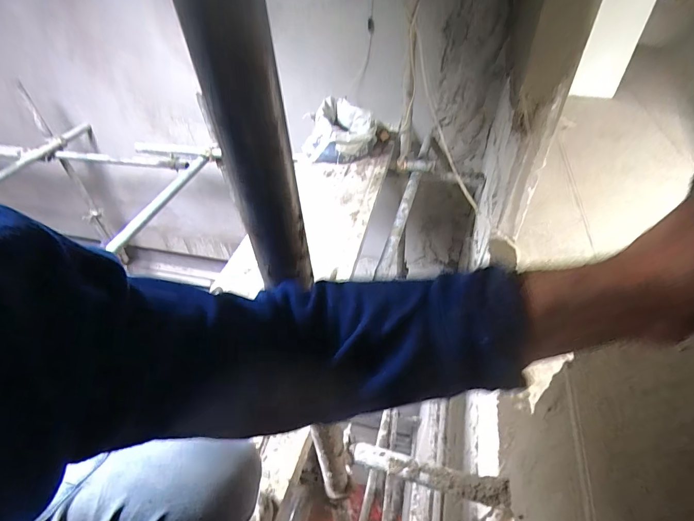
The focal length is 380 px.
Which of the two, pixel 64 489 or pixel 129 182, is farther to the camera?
pixel 129 182

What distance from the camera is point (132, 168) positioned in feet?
7.82

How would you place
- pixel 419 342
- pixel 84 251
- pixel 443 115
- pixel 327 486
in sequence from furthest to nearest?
pixel 443 115 → pixel 327 486 → pixel 419 342 → pixel 84 251

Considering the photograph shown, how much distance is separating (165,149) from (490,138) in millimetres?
1822

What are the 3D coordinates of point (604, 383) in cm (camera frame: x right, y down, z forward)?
(30.8, 14.7, 45.5)

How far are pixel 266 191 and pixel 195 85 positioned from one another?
6.405 ft

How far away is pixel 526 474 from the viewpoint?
26.77 inches

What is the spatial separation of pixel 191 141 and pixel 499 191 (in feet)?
6.31

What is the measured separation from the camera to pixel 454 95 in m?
1.99

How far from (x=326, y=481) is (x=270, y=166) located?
2.279ft

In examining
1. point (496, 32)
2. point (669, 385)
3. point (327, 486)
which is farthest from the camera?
point (496, 32)

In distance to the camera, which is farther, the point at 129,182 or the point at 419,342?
the point at 129,182

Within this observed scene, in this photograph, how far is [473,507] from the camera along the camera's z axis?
3.632ft

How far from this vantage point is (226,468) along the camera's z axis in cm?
39.0

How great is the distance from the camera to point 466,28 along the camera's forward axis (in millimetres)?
1817

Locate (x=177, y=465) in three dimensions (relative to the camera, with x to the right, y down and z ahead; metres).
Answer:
(-0.172, 0.208, 0.387)

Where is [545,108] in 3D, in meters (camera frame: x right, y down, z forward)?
(0.655, -0.502, 1.257)

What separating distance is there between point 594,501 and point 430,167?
1623 millimetres

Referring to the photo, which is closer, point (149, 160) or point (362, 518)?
point (362, 518)

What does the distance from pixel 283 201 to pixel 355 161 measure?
5.001 ft

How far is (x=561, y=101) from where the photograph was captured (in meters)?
1.23

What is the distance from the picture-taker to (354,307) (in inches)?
10.63

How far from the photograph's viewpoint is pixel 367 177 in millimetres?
1726
